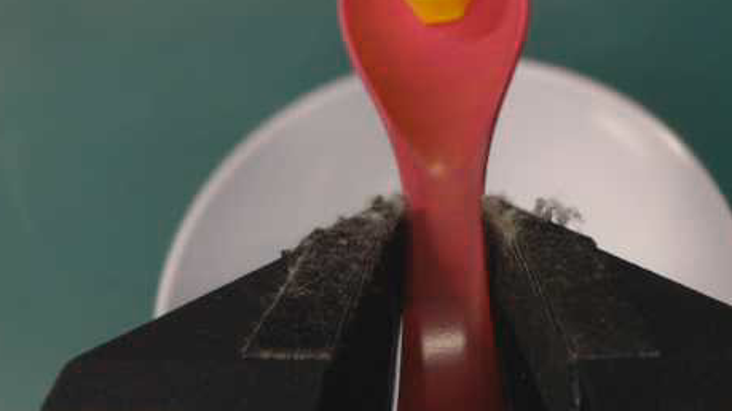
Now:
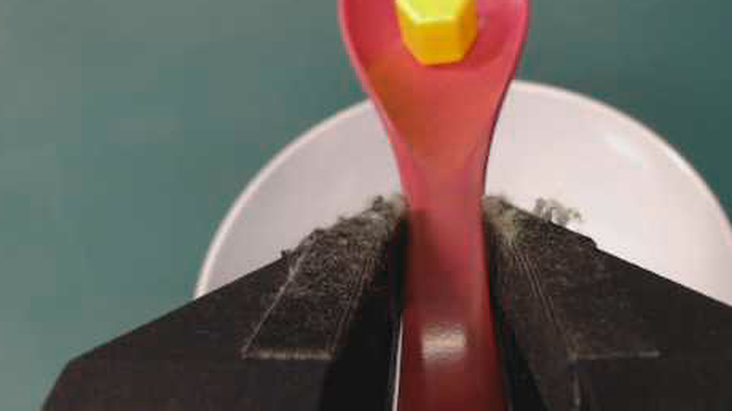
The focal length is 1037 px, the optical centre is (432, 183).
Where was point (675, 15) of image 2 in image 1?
out of view
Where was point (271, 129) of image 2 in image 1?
[250, 114]
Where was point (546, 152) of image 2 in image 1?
[541, 138]
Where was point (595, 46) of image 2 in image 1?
[592, 28]
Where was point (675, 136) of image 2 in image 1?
[676, 123]
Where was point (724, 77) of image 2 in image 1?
[728, 61]
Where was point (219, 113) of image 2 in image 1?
[195, 96]
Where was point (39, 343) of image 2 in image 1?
out of view
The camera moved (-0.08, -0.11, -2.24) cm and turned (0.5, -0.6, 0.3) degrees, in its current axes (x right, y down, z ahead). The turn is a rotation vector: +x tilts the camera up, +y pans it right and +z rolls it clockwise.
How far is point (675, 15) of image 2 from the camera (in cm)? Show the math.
In image 1: out of view, so can't triangulate
Depth ≈ 44.6 cm
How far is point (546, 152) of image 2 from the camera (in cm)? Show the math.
In image 1: (541, 138)
Lens distortion: small
Corrected for the turn = (541, 138) rotated by (-0.5, 0.6, -0.3) degrees = (552, 146)
Shift in x = 552 − 546 = 6 px, too small to triangulate
Depth ≈ 35.5 cm
